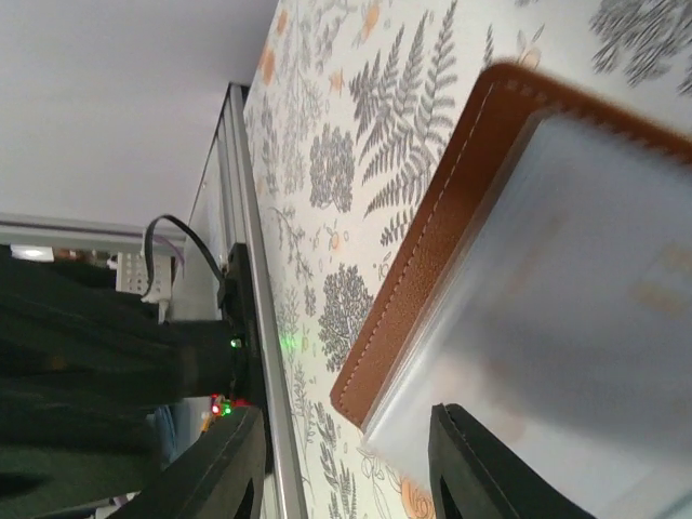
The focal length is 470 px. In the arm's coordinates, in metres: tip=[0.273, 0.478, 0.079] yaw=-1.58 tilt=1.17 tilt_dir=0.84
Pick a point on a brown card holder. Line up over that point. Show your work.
Brown card holder: at (515, 92)
Going straight down, the gripper lands at: (353, 428)
Error right in the image ≈ 0.034 m
Error up in the image ≈ 0.062 m
Image right, in the arm's axes = (cos(yaw), sin(yaw)) = (cos(-1.58), sin(-1.58)) = (-0.009, -1.000)
Image up, in the arm's axes = (-sin(yaw), cos(yaw)) = (1.000, -0.009)
Move = error right × image right + error up × image up = 0.034 × (-0.009, -1.000) + 0.062 × (1.000, -0.009) = (0.062, -0.035) m
New position = tip + move = (0.273, 0.478) + (0.062, -0.035) = (0.335, 0.443) m
Length of the move = √(0.062² + (-0.035)²) = 0.071 m
Lined up before the move (within 0.02 m)? 0.071 ≥ 0.02, so no
